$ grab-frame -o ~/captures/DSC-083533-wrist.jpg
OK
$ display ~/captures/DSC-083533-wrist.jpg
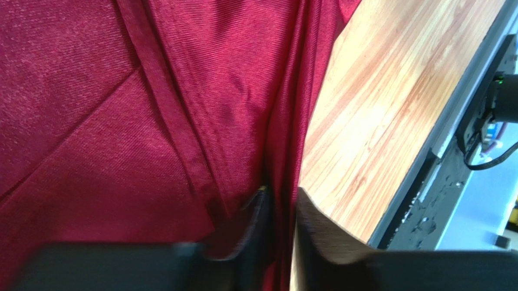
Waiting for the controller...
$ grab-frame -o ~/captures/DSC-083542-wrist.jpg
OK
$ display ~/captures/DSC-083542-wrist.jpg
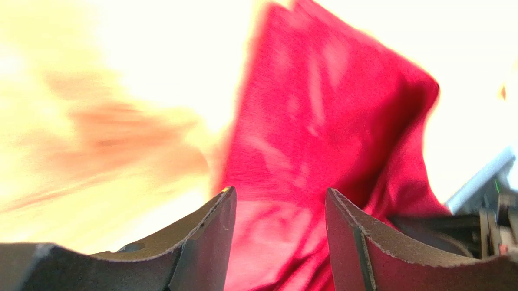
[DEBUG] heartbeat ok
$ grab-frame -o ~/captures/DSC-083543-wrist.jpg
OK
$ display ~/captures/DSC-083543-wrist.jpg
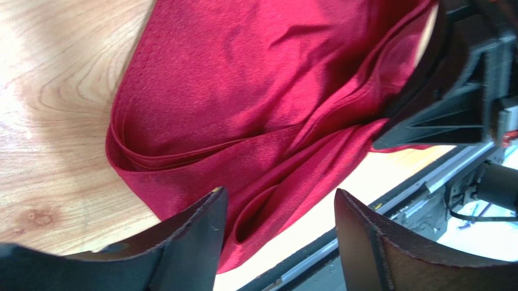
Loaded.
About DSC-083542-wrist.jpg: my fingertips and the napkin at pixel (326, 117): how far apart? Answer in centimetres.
6.9 centimetres
